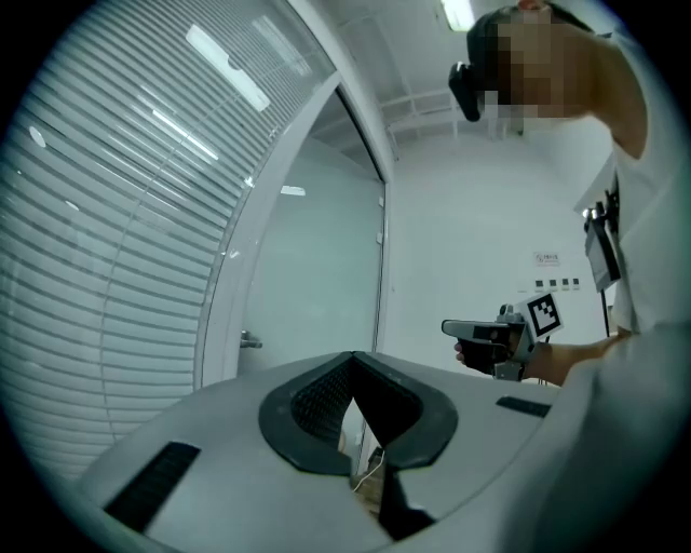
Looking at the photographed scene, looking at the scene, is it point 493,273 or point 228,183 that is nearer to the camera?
point 228,183

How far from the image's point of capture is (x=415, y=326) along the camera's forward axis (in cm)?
110.8

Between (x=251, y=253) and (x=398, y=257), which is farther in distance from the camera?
(x=398, y=257)

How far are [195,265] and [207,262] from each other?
23 millimetres

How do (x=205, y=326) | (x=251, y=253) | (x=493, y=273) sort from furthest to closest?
(x=493, y=273), (x=251, y=253), (x=205, y=326)

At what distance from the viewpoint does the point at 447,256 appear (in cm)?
114.2

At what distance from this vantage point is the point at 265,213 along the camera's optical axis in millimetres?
350

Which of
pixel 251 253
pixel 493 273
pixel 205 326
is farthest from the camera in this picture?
pixel 493 273

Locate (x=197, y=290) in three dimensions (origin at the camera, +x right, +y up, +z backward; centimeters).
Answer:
(-26.2, -2.5, -22.7)

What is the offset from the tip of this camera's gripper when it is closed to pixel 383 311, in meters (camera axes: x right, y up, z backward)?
(0.248, -0.192, -0.965)

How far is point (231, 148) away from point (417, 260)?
1.292m

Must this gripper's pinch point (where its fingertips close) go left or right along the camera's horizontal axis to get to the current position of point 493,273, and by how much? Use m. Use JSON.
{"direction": "right", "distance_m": 1.062}

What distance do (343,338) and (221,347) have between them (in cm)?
58.6

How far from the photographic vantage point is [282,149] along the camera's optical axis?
391 millimetres

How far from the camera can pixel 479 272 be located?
995 mm

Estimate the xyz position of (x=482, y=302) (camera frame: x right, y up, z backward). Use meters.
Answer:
(0.947, -0.192, -0.935)

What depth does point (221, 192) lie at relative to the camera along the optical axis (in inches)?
10.43

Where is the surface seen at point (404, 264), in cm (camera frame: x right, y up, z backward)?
(47.4, 9.3, -128.2)

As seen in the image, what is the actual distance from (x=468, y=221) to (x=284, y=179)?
139.8 cm

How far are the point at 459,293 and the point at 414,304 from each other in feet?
1.120

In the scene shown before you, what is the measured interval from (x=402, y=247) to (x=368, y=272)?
0.493 m

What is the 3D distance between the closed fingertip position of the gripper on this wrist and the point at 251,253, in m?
0.315

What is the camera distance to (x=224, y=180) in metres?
0.266

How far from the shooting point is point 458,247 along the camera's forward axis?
111.9cm

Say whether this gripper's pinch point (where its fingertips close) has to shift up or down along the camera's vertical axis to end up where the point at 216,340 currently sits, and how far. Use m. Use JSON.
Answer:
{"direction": "down", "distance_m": 0.067}

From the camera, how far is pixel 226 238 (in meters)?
0.278
